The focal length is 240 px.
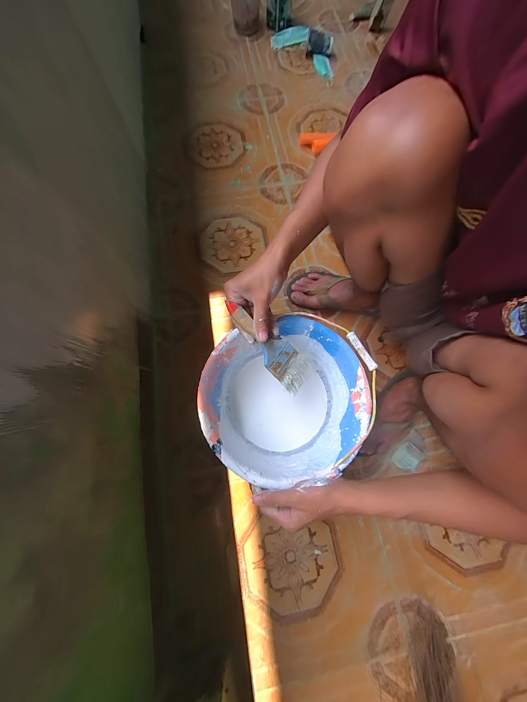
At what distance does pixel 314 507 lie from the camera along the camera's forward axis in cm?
33.2

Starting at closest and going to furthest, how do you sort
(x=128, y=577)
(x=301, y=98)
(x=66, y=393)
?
(x=66, y=393) → (x=128, y=577) → (x=301, y=98)

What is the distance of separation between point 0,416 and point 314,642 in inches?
26.02

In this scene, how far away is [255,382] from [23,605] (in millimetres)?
423

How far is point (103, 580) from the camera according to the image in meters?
0.348

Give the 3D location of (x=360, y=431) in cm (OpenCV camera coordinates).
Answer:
(16.1, 13.4, 40.3)

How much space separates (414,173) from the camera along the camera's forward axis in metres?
0.208

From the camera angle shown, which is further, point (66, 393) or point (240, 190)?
point (240, 190)

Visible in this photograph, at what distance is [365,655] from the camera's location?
47.4 centimetres

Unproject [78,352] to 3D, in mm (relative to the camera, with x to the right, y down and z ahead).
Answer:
(-283, 2, 374)

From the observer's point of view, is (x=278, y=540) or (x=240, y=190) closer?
(x=278, y=540)

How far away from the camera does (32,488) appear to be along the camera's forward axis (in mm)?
268

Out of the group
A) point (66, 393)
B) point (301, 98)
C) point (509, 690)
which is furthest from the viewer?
point (301, 98)

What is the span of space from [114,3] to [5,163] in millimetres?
812

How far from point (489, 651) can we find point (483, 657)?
1.7cm

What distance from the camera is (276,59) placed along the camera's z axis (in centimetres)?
91.3

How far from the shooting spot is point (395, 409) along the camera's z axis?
1.751 feet

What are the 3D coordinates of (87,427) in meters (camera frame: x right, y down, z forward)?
(-0.269, 0.117, 0.372)

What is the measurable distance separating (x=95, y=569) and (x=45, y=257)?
0.480 metres

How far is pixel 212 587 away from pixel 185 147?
1218mm

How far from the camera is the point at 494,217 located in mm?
209

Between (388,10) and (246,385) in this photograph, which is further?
(388,10)

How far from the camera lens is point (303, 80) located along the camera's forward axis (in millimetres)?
922
